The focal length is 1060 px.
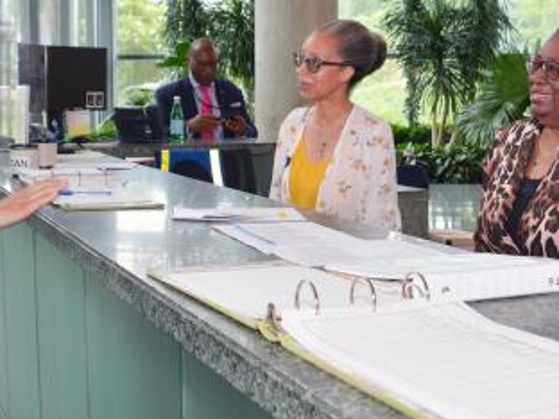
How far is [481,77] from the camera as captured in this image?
1378 cm

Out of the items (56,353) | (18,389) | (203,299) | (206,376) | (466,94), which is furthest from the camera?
(466,94)

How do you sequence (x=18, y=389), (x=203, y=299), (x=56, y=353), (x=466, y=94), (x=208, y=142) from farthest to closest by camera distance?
(x=466, y=94), (x=208, y=142), (x=18, y=389), (x=56, y=353), (x=203, y=299)

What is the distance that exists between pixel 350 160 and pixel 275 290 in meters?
1.88

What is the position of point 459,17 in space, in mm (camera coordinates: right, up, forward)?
(2394, 2562, 13962)

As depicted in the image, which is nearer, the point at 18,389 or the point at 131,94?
the point at 18,389

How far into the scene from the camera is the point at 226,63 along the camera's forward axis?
14.3m

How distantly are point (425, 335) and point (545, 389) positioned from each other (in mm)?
218

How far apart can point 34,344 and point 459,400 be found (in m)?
2.65

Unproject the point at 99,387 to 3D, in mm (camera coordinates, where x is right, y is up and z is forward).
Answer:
(-414, -411, 2505)

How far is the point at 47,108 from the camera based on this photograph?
667 centimetres

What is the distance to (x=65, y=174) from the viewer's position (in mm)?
3391

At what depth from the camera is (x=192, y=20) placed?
48.0 feet

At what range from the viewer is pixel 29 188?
7.64 feet

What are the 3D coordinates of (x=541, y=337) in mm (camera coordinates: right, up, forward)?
(294, -144, 1179)

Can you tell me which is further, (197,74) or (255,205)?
(197,74)

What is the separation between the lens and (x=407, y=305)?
1.30 metres

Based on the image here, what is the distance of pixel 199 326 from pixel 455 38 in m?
13.0

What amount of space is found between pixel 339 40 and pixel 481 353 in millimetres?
2464

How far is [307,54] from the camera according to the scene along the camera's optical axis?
3.47 m

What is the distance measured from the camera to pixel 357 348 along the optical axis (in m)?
1.11

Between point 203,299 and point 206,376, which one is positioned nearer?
point 203,299

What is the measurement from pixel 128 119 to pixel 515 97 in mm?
6752
